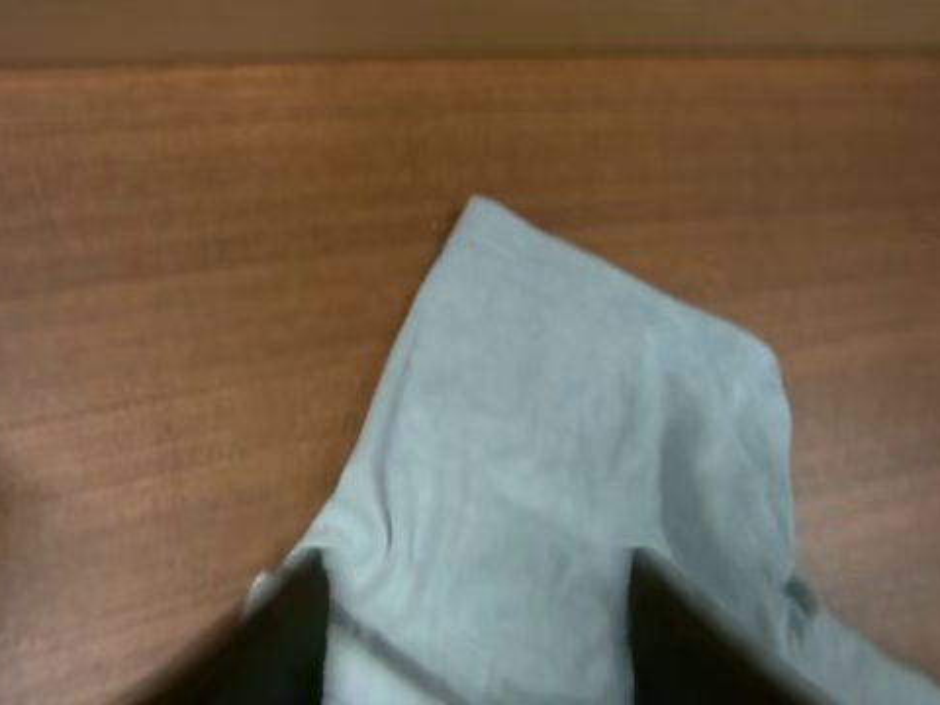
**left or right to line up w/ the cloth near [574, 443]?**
right

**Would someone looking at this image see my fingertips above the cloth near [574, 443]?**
no

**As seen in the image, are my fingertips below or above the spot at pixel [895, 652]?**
above

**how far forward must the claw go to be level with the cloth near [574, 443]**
138 mm

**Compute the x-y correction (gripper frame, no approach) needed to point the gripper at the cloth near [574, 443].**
37 mm right, 69 mm down

